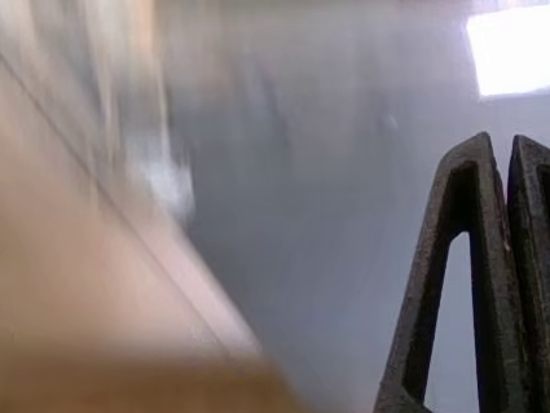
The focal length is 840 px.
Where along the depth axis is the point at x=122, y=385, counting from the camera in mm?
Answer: 1114
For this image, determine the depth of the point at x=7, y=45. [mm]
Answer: 607
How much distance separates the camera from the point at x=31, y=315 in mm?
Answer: 946
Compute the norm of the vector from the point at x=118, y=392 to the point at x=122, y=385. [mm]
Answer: 24
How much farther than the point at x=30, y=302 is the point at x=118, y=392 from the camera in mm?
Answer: 217
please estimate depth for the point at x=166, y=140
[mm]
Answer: 548
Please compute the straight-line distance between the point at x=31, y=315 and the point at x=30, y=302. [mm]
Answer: 35
